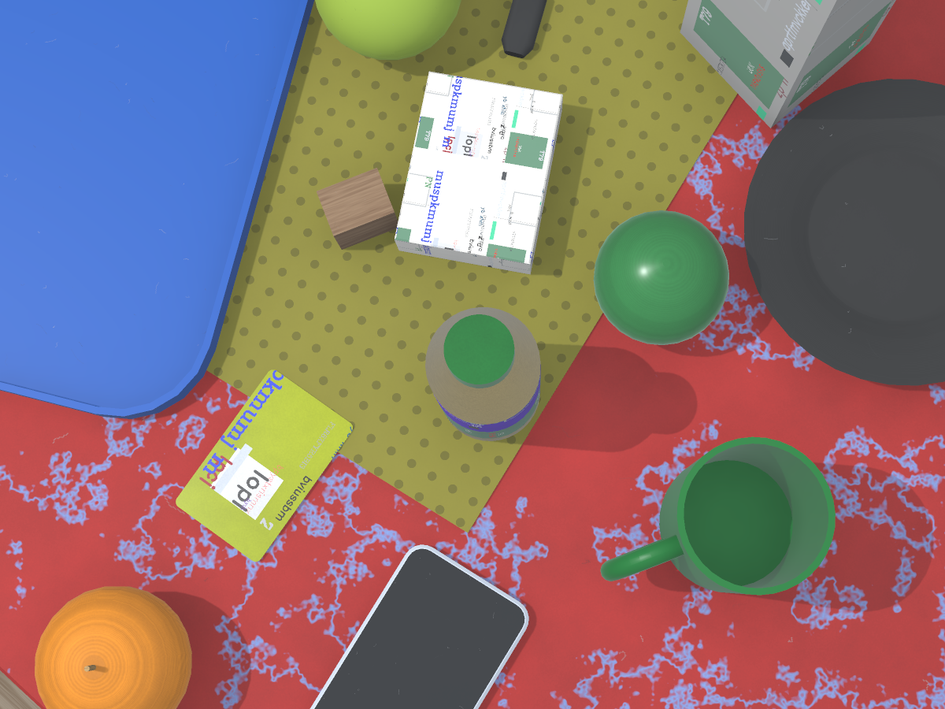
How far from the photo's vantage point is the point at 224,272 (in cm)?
76.5

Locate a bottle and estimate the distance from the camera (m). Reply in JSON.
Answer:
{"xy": [485, 373], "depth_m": 0.623}

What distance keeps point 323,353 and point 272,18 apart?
0.605 feet

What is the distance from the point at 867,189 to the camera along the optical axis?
0.768 meters

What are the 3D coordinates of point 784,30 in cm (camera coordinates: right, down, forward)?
(14.1, -14.7, 67.0)

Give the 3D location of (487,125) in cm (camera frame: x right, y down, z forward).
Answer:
(0.7, -11.7, 75.6)

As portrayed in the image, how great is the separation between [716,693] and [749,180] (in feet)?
0.866

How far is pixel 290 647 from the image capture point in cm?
75.0

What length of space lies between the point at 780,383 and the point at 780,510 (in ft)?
0.215

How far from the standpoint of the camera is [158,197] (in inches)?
30.84

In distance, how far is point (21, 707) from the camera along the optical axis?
138.9cm

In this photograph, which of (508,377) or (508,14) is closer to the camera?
(508,377)

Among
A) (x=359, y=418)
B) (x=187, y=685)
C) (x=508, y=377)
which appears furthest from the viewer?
(x=359, y=418)

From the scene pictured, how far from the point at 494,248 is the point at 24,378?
0.255 metres

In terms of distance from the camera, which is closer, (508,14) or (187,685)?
(187,685)

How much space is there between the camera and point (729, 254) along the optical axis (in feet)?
2.526

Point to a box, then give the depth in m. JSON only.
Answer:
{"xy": [479, 172], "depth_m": 0.753}

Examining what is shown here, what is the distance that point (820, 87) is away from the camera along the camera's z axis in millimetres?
781

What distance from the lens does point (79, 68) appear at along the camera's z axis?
0.796 metres
